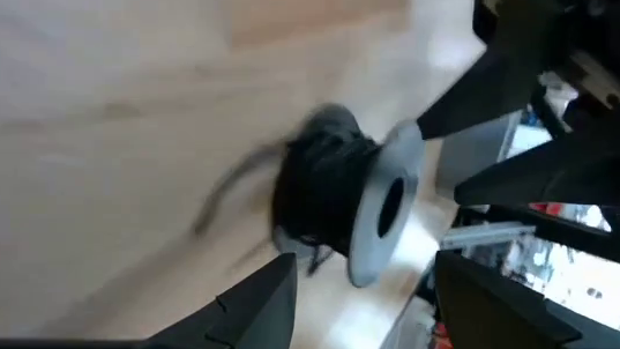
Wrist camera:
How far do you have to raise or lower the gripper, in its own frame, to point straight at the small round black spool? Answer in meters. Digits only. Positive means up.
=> +0.013
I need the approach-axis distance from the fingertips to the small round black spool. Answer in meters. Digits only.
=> 0.035
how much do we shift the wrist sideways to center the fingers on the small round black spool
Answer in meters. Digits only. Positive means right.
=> +0.008
